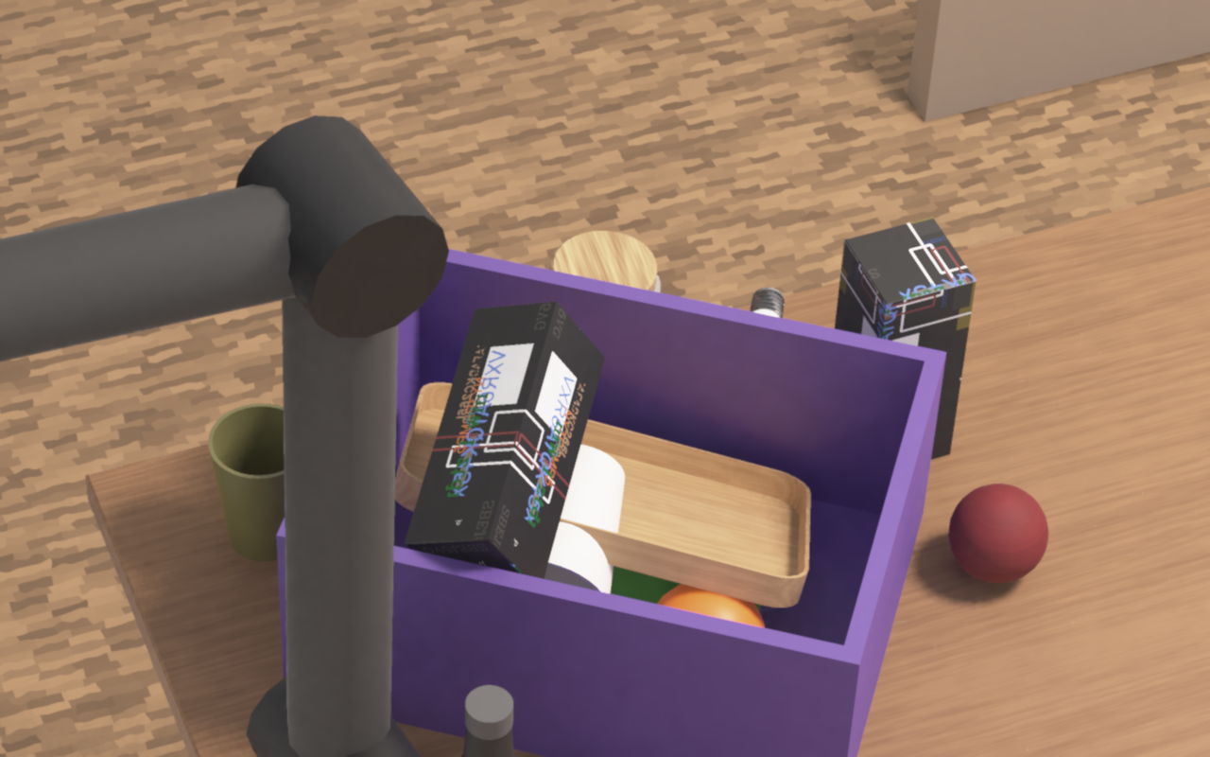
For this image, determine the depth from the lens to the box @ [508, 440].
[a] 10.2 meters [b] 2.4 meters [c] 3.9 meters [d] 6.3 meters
b
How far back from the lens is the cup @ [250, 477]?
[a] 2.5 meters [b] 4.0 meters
a
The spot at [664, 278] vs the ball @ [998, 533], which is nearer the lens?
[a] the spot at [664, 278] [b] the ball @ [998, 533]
b
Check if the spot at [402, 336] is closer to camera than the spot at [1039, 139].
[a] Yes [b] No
a
